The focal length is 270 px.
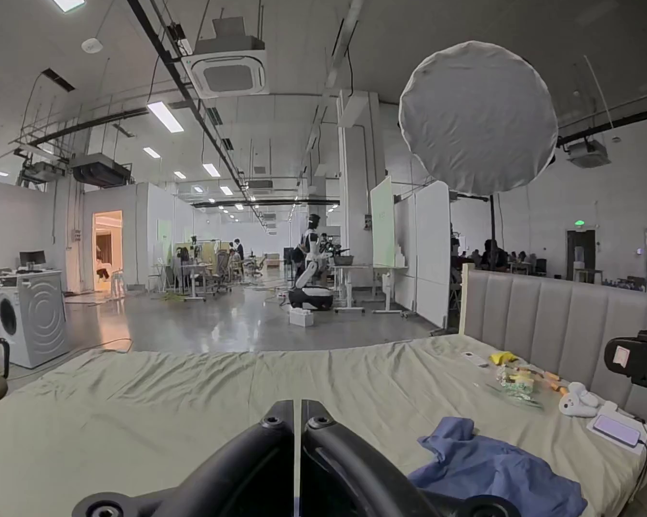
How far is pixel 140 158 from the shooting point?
21.903 feet

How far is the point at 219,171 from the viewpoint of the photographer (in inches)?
302.83

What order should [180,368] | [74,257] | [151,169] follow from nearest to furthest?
[180,368], [74,257], [151,169]

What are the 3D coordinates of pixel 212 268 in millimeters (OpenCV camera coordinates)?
(-2675, 224, 6274)

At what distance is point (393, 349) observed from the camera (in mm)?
1197

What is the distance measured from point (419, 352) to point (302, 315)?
7.939ft

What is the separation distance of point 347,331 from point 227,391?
253.4cm

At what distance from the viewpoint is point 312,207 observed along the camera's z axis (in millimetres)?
7826

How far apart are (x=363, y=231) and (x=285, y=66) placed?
4.219 meters

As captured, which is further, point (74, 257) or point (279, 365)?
point (74, 257)

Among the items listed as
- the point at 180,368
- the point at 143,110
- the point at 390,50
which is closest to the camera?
the point at 180,368

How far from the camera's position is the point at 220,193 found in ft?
25.321

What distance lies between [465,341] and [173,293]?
5.946 metres

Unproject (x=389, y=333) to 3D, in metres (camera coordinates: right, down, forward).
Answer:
(0.778, 0.862, 3.058)

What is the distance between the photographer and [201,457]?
448 mm

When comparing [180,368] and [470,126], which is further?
[470,126]

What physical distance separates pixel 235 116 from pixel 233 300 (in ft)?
17.356

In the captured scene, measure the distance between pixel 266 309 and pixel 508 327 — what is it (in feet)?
13.053

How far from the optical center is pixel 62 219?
16.285 feet

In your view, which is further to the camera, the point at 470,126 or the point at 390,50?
the point at 390,50

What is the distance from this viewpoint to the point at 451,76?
1.048 metres

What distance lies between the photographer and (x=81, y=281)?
17.836ft

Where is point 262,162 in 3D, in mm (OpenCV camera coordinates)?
(-1899, -3094, 8337)
